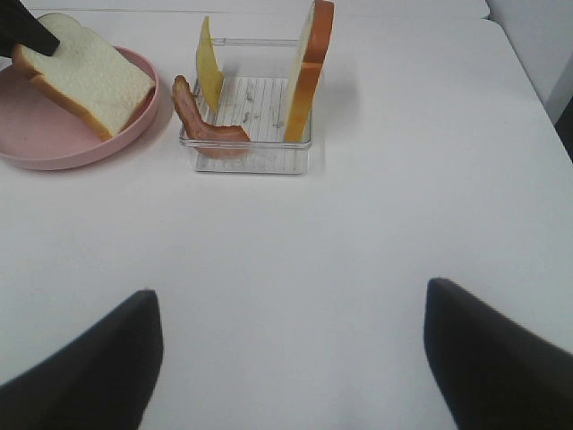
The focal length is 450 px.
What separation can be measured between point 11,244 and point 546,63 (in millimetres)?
615

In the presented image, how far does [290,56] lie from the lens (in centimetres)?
56.3

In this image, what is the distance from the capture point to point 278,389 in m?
0.33

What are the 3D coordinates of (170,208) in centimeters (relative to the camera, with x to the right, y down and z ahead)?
(-11.5, 0.9, 44.3)

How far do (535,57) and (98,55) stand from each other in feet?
1.72

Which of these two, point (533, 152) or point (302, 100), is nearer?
point (302, 100)

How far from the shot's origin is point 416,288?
38.2 cm

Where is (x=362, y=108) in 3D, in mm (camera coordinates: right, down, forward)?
(91, -108, 537)

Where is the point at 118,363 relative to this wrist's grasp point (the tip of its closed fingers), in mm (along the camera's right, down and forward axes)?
(-34, 2, -28)

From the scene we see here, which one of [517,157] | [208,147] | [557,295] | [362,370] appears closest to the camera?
[362,370]

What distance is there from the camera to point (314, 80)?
0.43 meters

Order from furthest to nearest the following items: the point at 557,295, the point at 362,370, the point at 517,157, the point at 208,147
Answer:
the point at 517,157
the point at 208,147
the point at 557,295
the point at 362,370

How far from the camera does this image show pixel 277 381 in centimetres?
33.4

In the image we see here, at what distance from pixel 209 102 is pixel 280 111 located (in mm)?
85

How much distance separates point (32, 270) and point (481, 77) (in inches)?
21.51

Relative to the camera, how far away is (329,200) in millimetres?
447

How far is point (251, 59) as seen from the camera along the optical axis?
57.0 cm

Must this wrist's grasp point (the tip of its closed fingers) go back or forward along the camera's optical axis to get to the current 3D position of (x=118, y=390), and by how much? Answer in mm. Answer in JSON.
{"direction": "back", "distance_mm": 28}

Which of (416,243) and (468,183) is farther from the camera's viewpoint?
(468,183)

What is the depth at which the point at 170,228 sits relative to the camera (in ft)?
1.40

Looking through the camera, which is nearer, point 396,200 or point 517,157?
point 396,200

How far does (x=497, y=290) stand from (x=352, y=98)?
28.1 centimetres

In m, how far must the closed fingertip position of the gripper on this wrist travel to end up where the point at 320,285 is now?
0.27

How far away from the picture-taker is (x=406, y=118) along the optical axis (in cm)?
52.4

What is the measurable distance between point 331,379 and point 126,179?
0.29m

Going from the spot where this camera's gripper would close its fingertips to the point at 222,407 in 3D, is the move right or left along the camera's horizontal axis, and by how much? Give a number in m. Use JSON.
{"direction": "left", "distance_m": 0.046}

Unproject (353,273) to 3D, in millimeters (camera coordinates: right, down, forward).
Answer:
(58, 66, 391)
